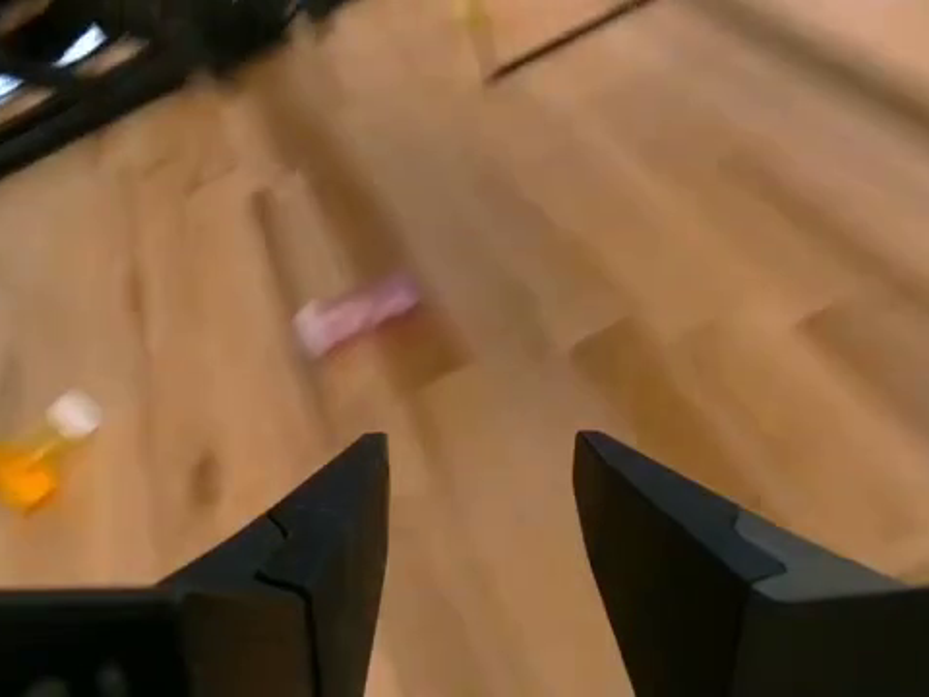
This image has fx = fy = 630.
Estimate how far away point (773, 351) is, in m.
0.279
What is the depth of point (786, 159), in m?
0.337
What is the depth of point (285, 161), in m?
0.476
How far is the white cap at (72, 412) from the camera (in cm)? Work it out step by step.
Real span: about 2.7 cm
Edge pixels: (58, 398), (92, 433)
Span in the image = sqrt((92 - 58)^2 + (433 - 398)^2) = 49 px
Depth = focal length * real span / span in the image = 630 * 2.7 / 49 = 34.7 cm
